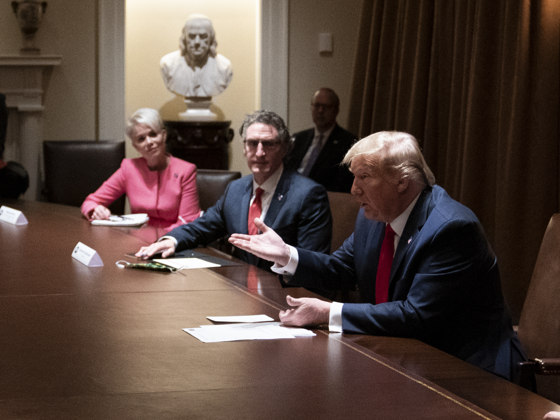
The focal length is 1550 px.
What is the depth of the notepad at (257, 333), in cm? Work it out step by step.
Edge pixels: (190, 334), (310, 330)
True span ≈ 35.4 cm
Apparent span = √((310 − 190)² + (334 − 330)²) = 120 px
Depth = focal length × true span ÷ apparent span = 1550 × 35.4 ÷ 120 = 457.2 cm
